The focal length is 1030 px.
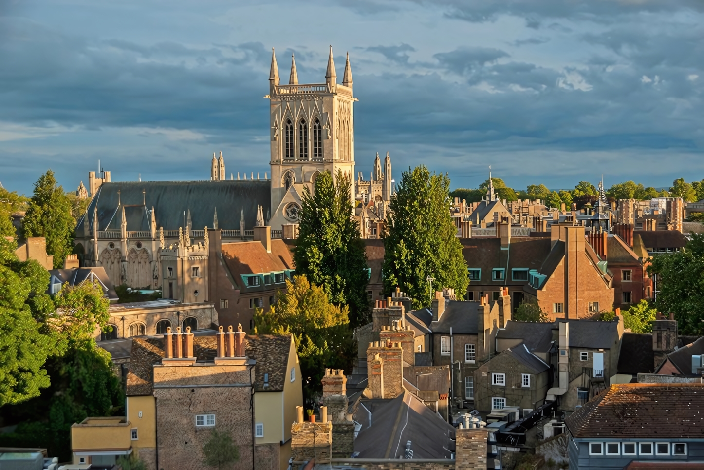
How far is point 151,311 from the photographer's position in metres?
71.9

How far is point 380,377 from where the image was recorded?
40.2 meters

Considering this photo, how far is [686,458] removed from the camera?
1313 inches

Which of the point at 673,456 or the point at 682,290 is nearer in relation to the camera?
the point at 673,456

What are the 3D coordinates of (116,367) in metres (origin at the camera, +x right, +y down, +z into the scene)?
(-13.38, 7.52, 58.66)

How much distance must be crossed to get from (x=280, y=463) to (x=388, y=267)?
114ft

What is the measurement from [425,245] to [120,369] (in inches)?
986

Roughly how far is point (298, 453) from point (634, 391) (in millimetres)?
11670

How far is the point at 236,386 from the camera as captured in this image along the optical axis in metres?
40.3

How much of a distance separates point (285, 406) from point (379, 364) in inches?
175

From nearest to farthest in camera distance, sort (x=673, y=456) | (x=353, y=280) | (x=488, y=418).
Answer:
(x=673, y=456) < (x=488, y=418) < (x=353, y=280)

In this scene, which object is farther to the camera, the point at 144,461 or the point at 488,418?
the point at 488,418

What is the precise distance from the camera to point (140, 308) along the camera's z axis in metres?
71.2

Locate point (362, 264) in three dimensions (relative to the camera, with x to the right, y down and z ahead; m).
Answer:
(0.76, 2.13, 74.75)

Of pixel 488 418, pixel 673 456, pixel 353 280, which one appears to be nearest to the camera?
pixel 673 456

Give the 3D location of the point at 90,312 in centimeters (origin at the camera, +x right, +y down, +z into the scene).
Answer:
(-1397, 413, 5531)

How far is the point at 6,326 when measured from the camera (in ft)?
163

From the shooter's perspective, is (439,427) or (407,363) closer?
(439,427)

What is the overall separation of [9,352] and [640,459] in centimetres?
2978

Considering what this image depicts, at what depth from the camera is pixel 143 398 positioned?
40469mm

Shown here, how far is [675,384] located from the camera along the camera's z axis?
35.4 m

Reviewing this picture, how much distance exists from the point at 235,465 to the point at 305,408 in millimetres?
9860

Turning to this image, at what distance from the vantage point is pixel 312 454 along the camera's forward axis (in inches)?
1286
